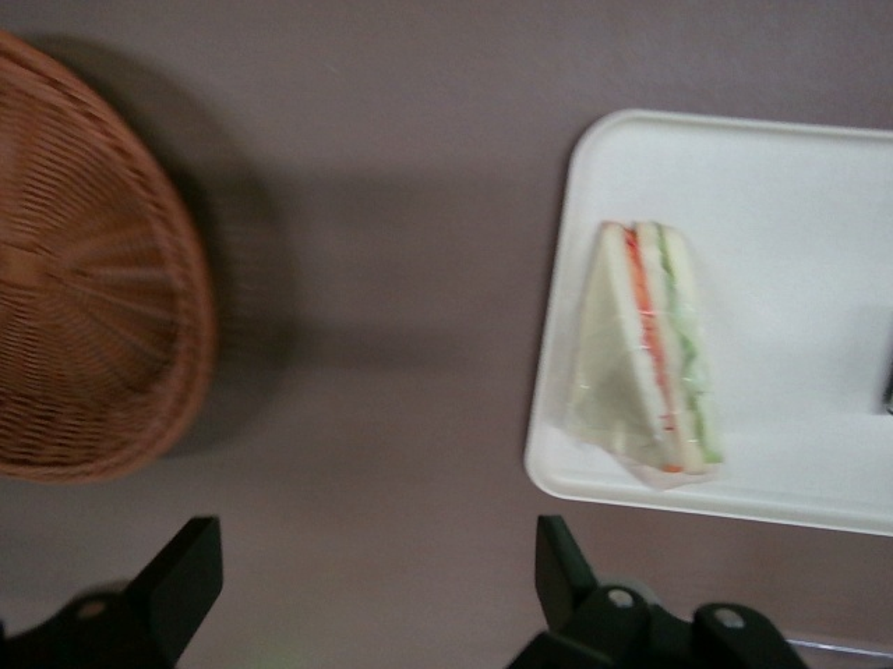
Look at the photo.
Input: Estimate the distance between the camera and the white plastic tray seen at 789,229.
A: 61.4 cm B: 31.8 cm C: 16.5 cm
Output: B
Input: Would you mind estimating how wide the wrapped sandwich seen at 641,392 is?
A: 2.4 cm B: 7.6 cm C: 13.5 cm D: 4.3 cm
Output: B
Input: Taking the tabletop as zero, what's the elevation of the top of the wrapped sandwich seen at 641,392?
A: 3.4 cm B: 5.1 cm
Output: A
